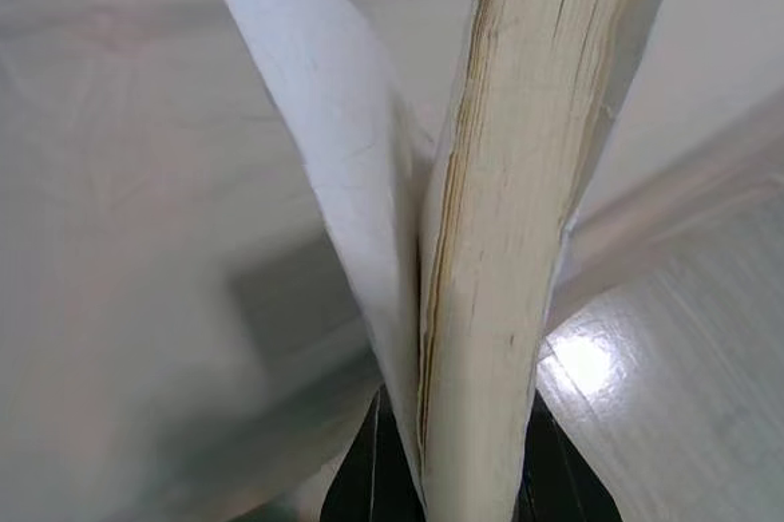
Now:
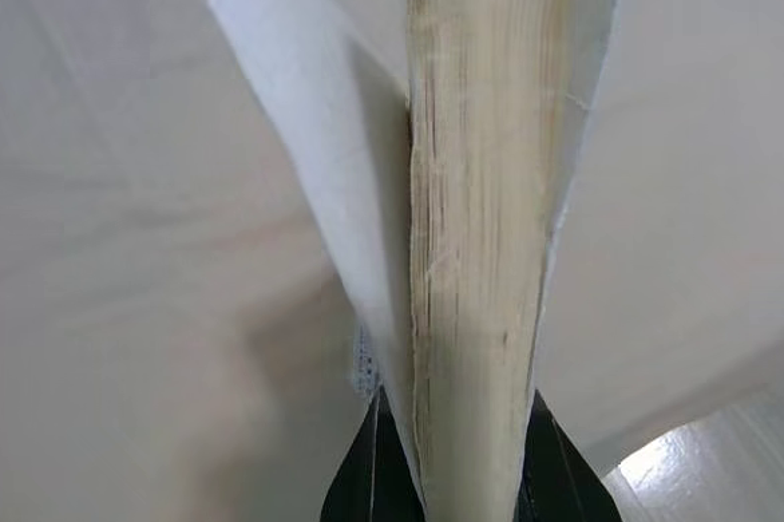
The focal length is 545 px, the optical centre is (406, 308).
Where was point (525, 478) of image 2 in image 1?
on the gripper
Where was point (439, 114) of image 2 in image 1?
moved
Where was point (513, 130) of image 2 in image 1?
moved
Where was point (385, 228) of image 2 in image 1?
moved
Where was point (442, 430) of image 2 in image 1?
moved
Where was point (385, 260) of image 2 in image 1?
moved
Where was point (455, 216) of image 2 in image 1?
moved
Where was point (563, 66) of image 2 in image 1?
moved
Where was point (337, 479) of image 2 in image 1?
on the gripper
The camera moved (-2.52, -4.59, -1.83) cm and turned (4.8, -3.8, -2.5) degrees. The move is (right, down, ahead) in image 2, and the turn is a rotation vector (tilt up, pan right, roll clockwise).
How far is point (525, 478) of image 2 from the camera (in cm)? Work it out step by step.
Match in image 1: it moves with the camera, so can't triangulate
Depth ≈ 7.1 cm
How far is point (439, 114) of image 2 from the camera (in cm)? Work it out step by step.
Match in image 1: it moved, so can't triangulate
Depth ≈ 6.7 cm
